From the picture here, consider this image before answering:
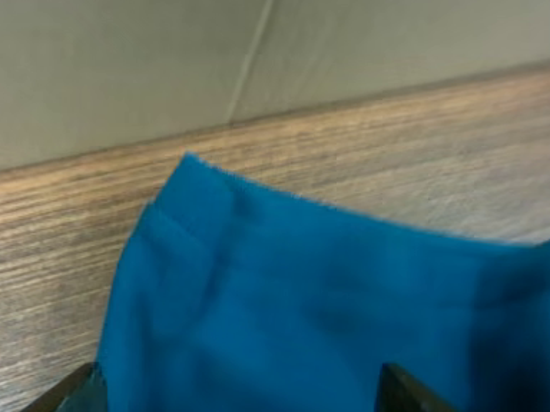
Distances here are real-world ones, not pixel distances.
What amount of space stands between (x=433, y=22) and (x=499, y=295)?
101 millimetres

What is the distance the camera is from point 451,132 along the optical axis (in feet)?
0.677

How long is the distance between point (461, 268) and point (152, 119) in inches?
4.87

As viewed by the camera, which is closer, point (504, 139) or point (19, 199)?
point (19, 199)

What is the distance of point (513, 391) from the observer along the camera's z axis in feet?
0.518

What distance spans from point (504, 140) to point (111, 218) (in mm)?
170

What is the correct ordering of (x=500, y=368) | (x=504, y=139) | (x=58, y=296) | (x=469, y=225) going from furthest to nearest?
1. (x=504, y=139)
2. (x=469, y=225)
3. (x=500, y=368)
4. (x=58, y=296)

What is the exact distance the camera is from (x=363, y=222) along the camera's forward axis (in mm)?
173

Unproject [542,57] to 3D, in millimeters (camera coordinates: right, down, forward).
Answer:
(129, -72, 235)

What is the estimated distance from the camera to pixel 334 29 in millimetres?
153

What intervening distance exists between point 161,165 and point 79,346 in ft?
0.224

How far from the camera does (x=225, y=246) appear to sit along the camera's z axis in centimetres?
16.0

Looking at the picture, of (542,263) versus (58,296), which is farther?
(542,263)

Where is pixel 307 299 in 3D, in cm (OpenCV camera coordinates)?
(1.1, 3.2, 15.9)

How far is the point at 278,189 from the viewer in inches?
6.85

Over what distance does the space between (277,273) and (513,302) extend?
87 mm

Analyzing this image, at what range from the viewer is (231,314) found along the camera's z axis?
0.151 metres

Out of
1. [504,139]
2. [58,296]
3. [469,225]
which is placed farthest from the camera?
[504,139]

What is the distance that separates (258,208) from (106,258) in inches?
2.15

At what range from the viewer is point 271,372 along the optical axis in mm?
144

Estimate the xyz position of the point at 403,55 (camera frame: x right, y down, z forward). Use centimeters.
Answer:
(4.9, -5.8, 18.4)

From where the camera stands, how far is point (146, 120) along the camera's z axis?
0.519 feet

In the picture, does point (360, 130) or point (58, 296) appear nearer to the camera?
point (58, 296)
